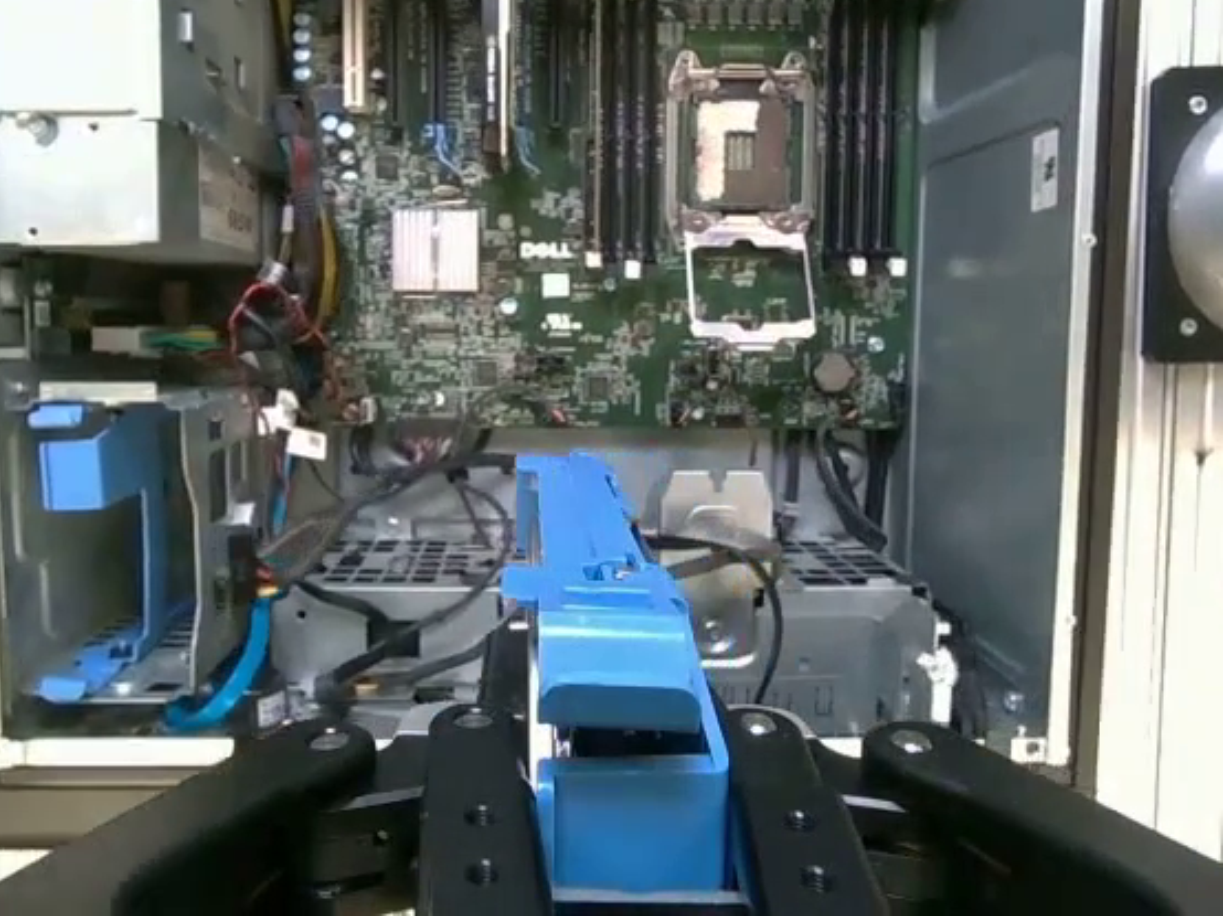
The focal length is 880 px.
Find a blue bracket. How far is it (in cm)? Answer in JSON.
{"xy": [636, 826], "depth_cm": 9.9}
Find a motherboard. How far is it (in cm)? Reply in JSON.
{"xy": [608, 89], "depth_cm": 45.2}
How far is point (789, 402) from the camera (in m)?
0.47
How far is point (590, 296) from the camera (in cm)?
46.5
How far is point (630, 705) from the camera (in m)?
0.10
